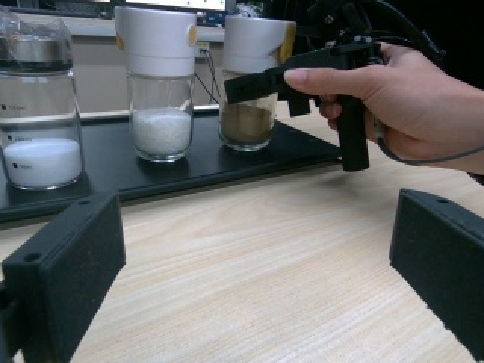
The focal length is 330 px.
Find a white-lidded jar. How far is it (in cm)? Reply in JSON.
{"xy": [156, 32], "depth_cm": 25.1}
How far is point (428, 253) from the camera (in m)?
0.084
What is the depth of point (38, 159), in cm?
23.5
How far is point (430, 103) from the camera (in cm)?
21.4
